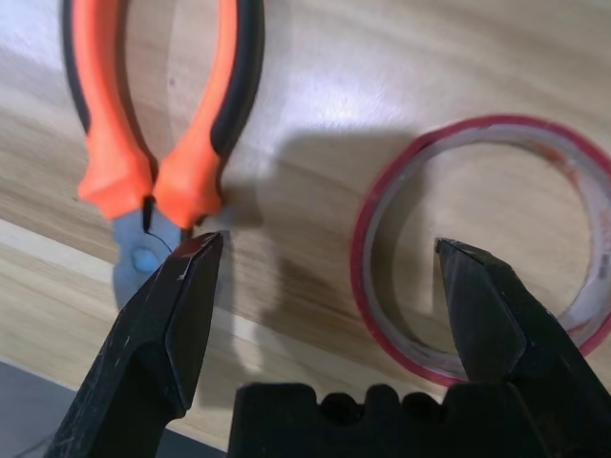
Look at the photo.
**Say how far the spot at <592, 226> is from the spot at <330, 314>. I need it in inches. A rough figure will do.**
Approx. 4in.

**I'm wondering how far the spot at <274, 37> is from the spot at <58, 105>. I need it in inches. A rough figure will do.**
Approx. 3in.

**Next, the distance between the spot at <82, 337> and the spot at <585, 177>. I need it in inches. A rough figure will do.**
Approx. 7in.

